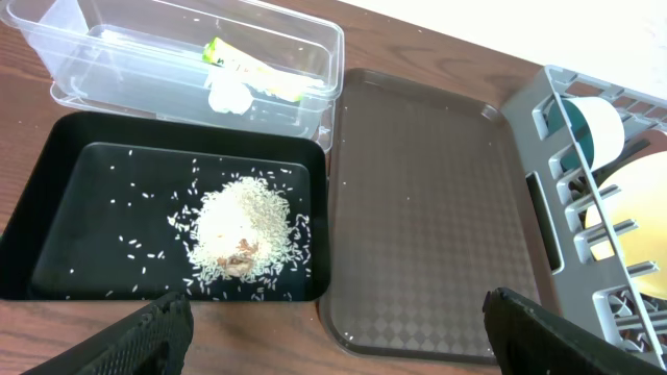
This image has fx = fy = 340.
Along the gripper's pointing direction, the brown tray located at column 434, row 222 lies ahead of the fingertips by 299 millimetres.
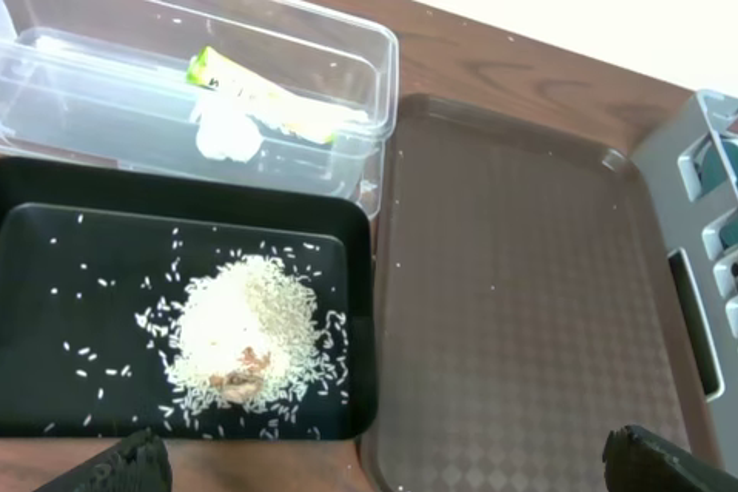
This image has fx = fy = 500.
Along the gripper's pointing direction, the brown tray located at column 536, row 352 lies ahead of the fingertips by 278 millimetres.
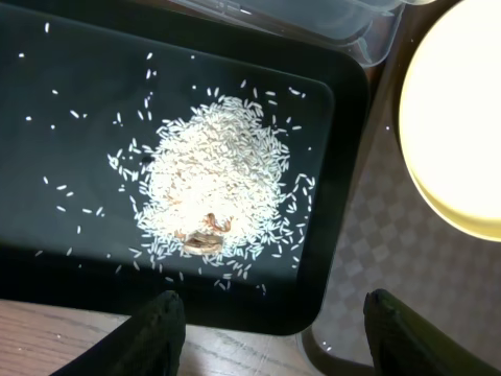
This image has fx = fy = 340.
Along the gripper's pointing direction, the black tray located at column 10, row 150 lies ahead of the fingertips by 141 millimetres.
